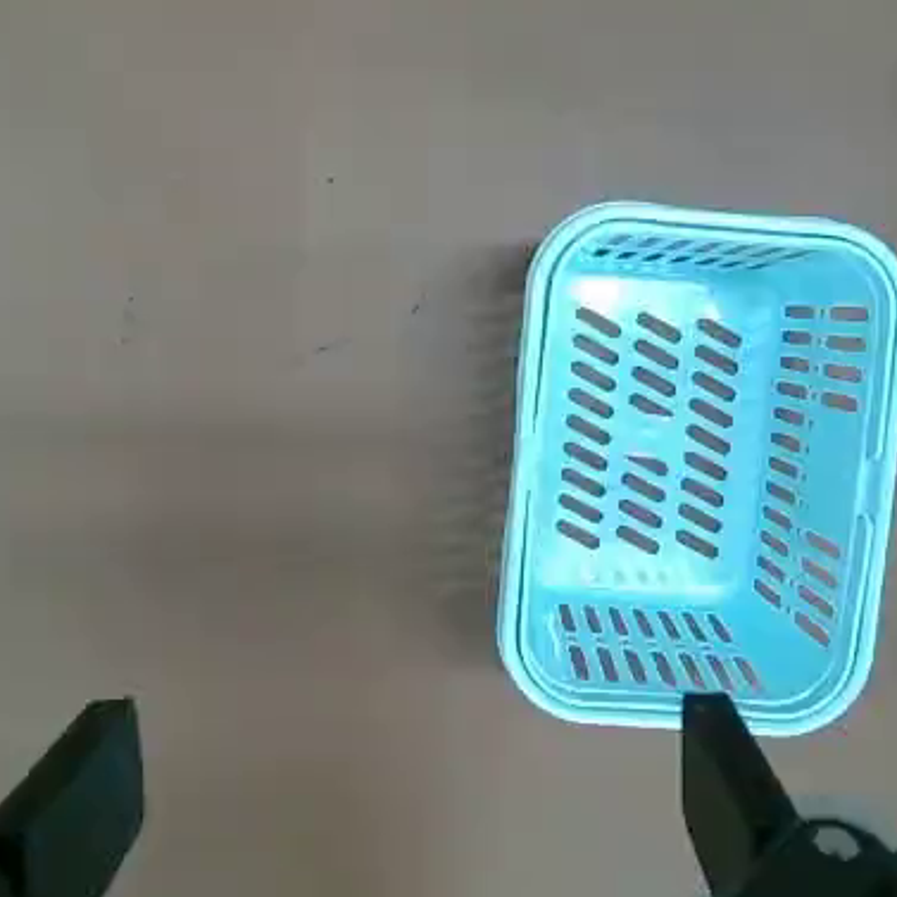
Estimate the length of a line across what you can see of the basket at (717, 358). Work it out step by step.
Actual size: about 19.5 cm
Opposite edges: (516, 455), (893, 487)
Size in the image = sqrt((893 - 516)^2 + (487 - 455)^2) = 378 px
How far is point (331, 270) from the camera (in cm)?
61.6
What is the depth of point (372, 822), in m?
0.64
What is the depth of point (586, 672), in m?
0.52
